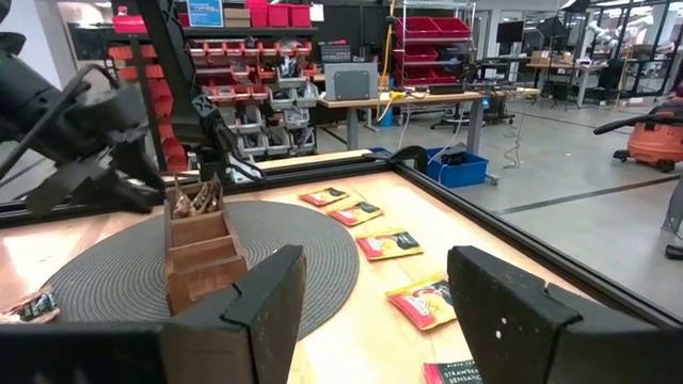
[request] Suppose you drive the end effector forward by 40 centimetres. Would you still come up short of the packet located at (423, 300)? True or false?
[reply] False
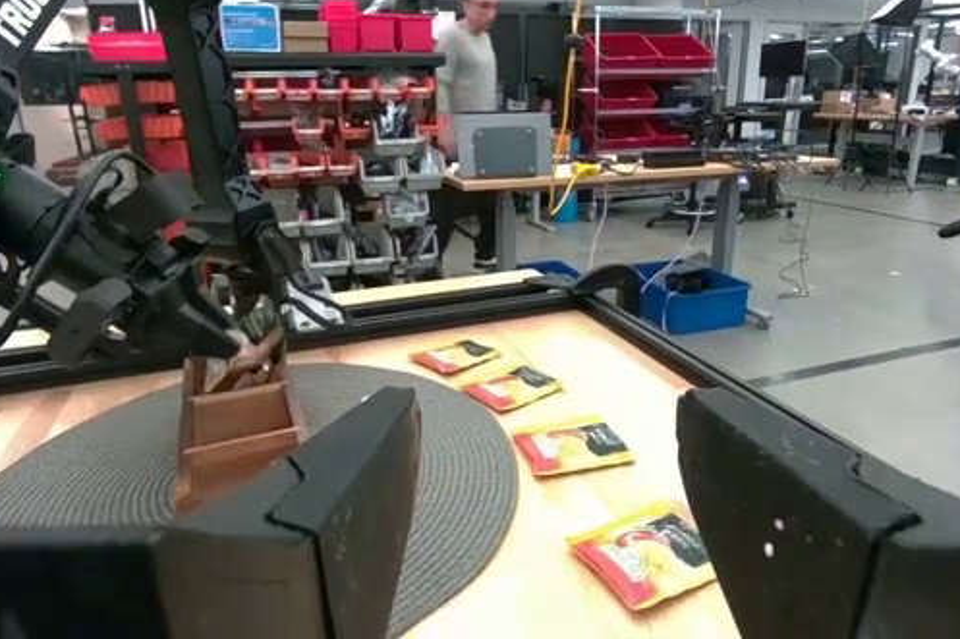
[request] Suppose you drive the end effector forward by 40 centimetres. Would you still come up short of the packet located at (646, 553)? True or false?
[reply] False
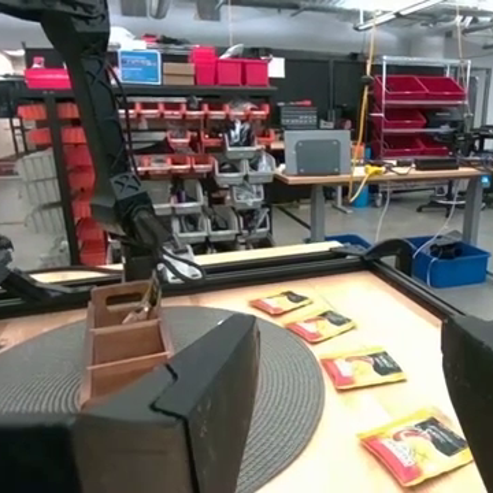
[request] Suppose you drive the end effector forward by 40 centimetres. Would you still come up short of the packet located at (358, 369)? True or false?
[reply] False
